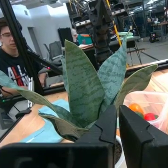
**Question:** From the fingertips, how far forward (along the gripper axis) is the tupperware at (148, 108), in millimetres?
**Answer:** It's 241 millimetres.

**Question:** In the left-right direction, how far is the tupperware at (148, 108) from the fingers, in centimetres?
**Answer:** 9.9 centimetres to the right.

